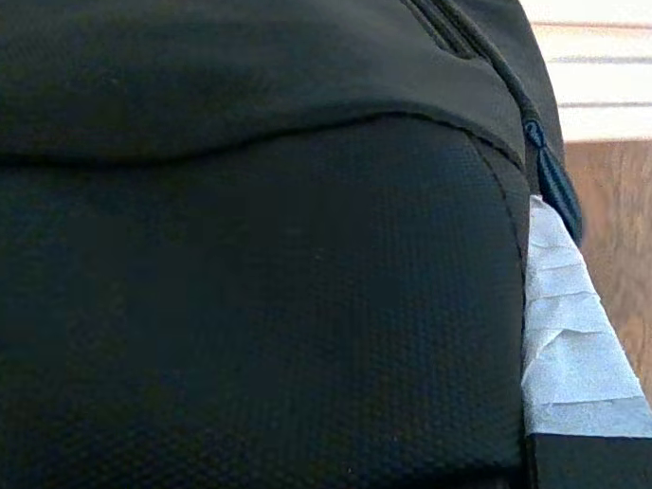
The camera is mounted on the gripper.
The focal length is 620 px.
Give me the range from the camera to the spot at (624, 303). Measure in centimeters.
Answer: approximately 67.5cm
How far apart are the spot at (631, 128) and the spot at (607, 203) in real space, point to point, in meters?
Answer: approximately 0.110m
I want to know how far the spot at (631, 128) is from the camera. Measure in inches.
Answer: approximately 22.1in
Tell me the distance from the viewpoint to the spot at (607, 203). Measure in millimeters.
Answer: approximately 647mm
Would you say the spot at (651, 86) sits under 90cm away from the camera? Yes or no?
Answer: yes
